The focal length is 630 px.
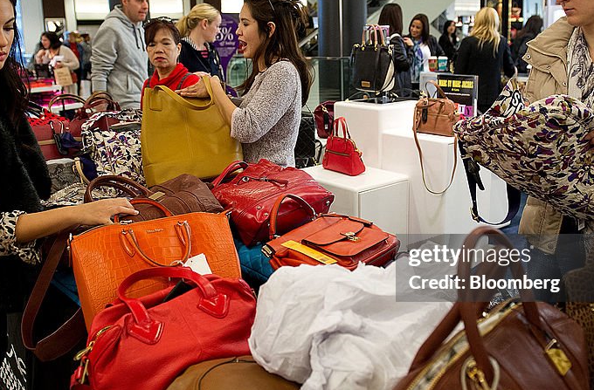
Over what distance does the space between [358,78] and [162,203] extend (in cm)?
235

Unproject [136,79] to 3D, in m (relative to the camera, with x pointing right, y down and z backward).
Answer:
(-1.20, -0.87, -4.72)

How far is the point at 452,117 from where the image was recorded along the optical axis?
3538 millimetres

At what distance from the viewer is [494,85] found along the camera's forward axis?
20.3ft

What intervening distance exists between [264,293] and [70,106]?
6.06 meters

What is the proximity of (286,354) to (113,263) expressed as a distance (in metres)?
0.67

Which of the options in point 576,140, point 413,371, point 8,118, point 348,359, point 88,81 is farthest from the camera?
point 88,81

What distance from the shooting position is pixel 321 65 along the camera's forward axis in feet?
26.6

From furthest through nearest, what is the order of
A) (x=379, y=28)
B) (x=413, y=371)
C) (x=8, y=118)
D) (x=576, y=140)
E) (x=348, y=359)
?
(x=379, y=28)
(x=8, y=118)
(x=576, y=140)
(x=348, y=359)
(x=413, y=371)

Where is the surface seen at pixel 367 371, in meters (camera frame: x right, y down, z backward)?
(0.11, 0.27, -0.97)

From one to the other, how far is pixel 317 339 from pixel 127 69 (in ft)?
13.1

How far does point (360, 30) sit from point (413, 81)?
201 cm

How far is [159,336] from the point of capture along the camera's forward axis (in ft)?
4.17

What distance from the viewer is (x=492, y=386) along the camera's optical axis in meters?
0.77

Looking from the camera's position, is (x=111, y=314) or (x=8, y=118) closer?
(x=111, y=314)

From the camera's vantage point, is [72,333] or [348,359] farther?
[72,333]

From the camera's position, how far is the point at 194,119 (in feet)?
8.07

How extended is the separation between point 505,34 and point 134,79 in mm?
5503

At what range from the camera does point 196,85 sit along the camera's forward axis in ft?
8.16

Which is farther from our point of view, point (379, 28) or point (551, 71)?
point (379, 28)

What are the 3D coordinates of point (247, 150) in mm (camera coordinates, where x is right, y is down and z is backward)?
(-206, -187, -2638)

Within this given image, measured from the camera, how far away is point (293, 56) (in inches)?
104

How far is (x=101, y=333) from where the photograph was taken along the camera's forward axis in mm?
1296
